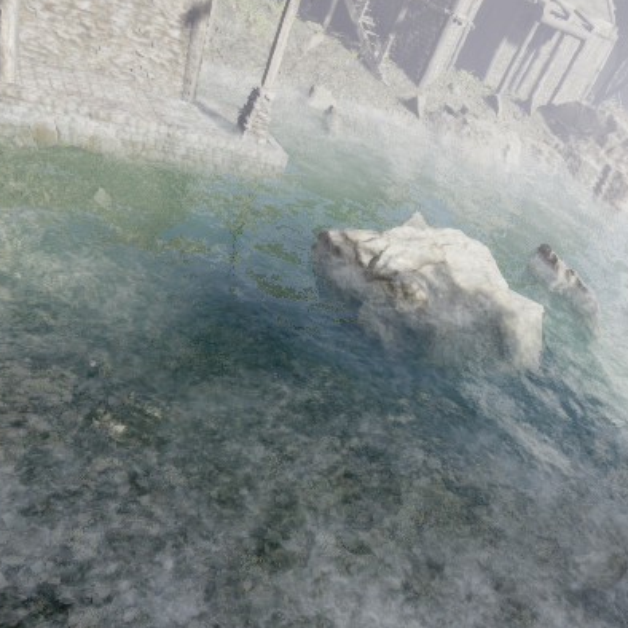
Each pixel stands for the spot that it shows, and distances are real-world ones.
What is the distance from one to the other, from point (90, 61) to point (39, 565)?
1453cm

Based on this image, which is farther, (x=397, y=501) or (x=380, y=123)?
(x=380, y=123)

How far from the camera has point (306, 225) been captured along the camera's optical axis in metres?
15.5

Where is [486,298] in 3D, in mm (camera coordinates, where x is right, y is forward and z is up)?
(4510, 13144, 345)

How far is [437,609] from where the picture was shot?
6613mm

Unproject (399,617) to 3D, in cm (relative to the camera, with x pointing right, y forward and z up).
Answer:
(112, 636, -400)

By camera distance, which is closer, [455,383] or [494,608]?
[494,608]

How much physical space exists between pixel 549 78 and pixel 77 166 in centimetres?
3439

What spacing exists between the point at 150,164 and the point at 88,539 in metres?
11.0

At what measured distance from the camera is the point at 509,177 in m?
26.3

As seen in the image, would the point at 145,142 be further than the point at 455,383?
Yes

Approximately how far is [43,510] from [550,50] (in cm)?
3985

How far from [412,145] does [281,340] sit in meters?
16.2

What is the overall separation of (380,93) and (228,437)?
22418mm

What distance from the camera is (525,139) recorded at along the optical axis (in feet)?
98.5

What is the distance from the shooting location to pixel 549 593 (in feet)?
24.2

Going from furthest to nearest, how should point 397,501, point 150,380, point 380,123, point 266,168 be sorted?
point 380,123
point 266,168
point 150,380
point 397,501

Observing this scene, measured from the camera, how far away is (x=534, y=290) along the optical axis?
16.8 m

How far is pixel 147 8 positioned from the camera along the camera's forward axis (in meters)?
15.4

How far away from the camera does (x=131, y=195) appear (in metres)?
13.4

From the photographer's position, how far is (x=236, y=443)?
8.17 m

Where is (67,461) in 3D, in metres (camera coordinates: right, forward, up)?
(-3.36, 6.99, -2.05)

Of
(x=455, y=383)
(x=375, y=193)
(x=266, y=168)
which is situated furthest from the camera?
(x=375, y=193)
